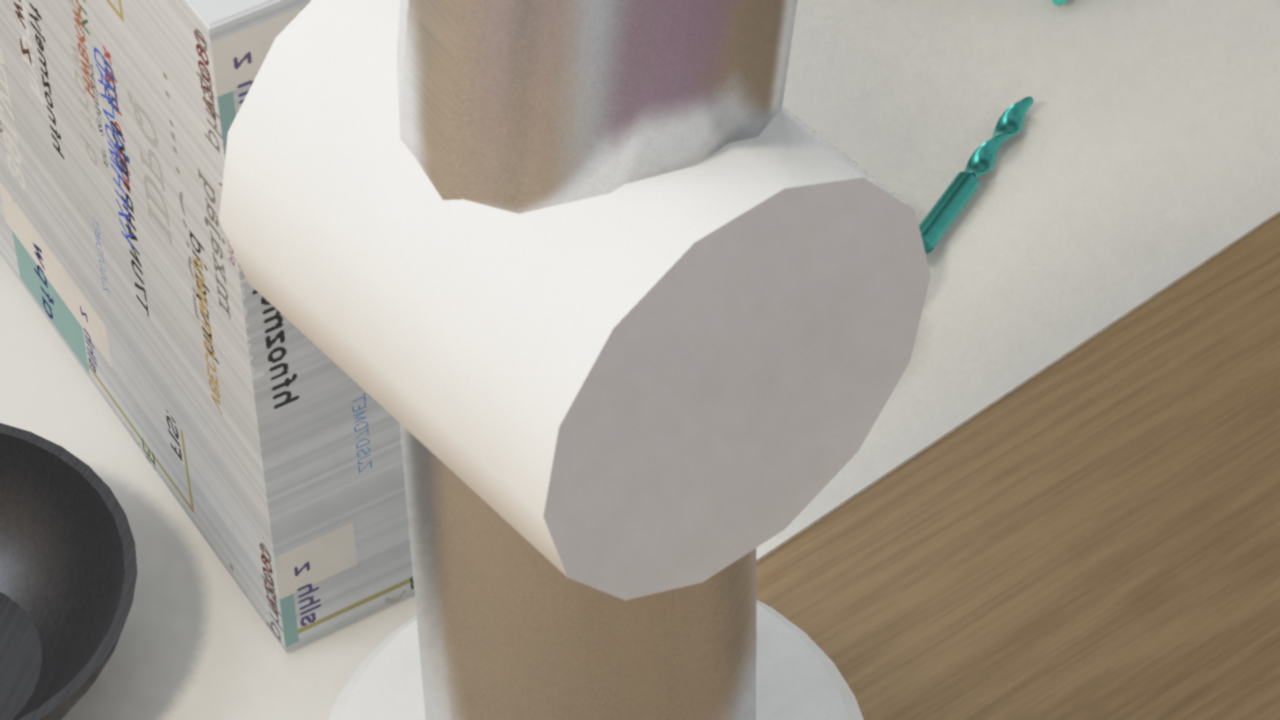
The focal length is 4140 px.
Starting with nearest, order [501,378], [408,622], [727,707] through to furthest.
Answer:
[501,378], [727,707], [408,622]

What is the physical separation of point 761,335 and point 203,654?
10.67 inches

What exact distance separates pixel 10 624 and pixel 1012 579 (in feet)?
0.819

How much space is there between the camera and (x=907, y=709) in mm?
1008

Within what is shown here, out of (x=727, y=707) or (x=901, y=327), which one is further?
(x=727, y=707)

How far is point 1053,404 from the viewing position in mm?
1078

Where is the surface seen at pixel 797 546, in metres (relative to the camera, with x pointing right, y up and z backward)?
(0.040, -0.047, -1.045)

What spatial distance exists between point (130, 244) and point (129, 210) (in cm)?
1.4

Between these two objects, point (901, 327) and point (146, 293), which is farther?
point (146, 293)

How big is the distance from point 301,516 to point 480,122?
0.776 feet

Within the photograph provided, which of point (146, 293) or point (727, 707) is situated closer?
point (727, 707)

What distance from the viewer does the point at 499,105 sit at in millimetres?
771

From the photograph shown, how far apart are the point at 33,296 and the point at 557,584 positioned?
0.985 ft

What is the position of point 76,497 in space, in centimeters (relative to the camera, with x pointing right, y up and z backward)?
(-13.9, -3.4, -102.2)

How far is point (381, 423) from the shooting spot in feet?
3.234

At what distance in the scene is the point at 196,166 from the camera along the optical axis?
0.923m

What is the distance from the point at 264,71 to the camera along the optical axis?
2.703 ft

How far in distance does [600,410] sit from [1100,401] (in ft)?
1.073

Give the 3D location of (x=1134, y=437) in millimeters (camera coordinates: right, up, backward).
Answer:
(128, -20, -1069)

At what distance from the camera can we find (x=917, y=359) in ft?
3.571

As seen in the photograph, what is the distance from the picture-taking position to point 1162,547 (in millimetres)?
1043

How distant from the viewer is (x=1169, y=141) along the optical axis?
114.5 cm

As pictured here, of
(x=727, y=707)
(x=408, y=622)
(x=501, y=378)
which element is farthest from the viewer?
(x=408, y=622)
